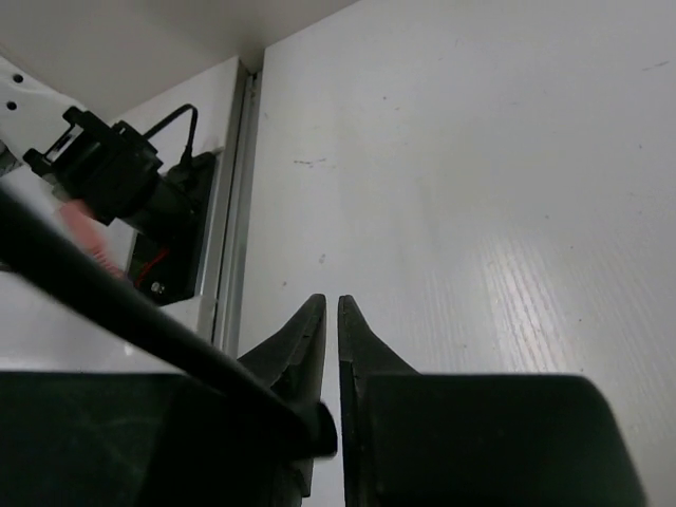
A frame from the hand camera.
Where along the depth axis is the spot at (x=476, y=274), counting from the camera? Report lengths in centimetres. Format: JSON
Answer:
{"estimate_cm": 29.5}
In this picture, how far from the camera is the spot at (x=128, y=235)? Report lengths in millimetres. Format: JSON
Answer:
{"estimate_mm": 511}
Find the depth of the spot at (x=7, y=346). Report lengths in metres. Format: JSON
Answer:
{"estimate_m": 0.502}
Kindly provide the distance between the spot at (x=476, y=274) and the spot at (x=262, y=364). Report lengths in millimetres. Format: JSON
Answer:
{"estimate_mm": 239}
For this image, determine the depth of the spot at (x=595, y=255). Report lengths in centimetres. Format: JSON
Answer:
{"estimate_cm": 26.7}
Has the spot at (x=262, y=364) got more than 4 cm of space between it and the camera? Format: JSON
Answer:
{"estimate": true}
